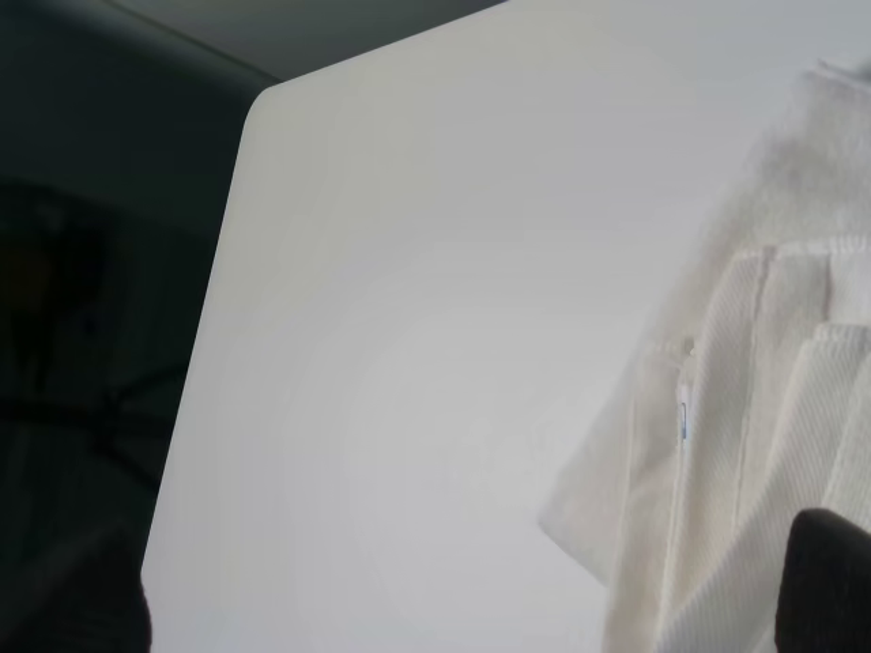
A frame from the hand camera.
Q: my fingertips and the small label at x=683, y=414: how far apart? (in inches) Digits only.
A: 7.6
